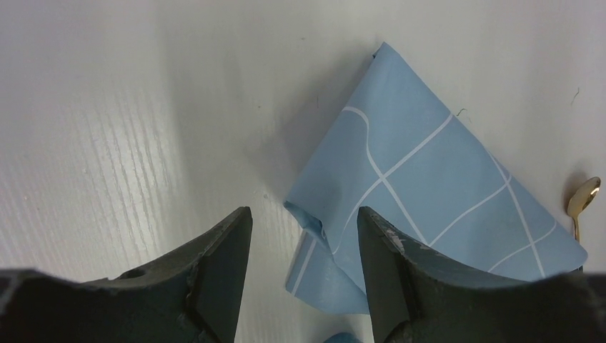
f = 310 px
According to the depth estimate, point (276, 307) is 8.9 inches from the camera.
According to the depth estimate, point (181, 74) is 6.7 inches from the camera.
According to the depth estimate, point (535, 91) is 10.5 inches from the camera.
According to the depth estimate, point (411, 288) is 2.8 inches from the camera.
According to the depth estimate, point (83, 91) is 6.2 inches from the camera.
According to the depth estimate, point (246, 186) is 7.8 inches from the camera.
